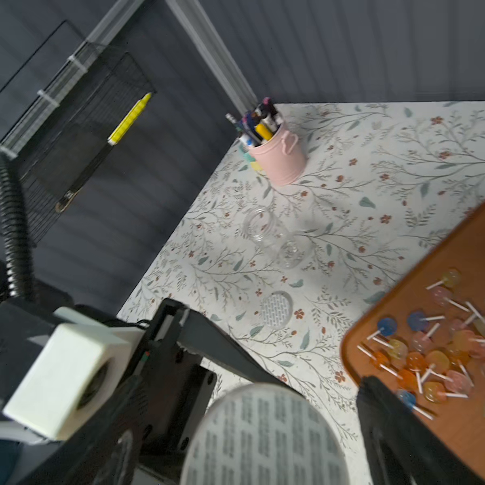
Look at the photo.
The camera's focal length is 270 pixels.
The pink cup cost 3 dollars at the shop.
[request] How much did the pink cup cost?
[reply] The pink cup cost 3 dollars.
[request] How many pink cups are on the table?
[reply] There is one pink cup.
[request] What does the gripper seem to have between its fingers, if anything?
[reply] A rounded, pale grey patterned object
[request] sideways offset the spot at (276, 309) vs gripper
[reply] right 32 mm
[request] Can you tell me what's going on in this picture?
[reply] A robot gripper is over a table with a floral covering, where there are a pink cup of pens, some small round pieces and a brown tray of colourful lollipops.
